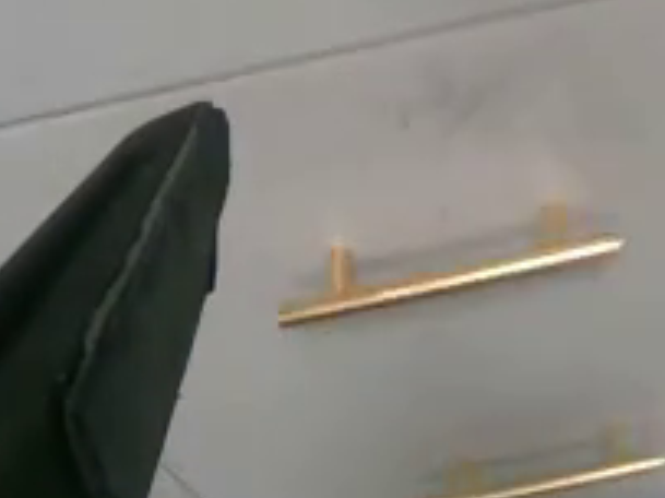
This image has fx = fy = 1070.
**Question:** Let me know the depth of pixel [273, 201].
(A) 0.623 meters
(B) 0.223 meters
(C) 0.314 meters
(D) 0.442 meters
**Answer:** D

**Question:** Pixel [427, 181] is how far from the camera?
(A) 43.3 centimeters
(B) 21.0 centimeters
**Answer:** A

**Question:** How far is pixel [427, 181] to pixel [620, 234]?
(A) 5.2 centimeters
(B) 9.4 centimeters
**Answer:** B

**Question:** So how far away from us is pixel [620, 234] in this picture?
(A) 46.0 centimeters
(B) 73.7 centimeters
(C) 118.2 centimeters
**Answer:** A

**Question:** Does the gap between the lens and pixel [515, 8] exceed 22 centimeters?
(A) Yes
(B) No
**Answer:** A

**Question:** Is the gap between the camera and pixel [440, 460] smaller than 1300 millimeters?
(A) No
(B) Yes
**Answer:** B

